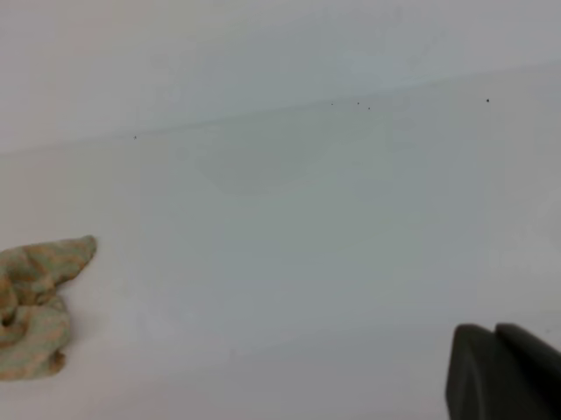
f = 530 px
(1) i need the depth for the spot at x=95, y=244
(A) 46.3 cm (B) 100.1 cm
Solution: (A)
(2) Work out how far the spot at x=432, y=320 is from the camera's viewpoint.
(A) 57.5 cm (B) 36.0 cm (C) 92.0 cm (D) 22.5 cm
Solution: (B)
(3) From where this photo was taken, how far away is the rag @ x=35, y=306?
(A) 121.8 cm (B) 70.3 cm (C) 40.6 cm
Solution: (C)
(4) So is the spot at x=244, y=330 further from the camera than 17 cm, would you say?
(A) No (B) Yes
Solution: (B)
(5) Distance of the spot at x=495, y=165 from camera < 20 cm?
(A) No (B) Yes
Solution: (A)
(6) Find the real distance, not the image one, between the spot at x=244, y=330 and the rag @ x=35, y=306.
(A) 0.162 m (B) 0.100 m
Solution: (A)
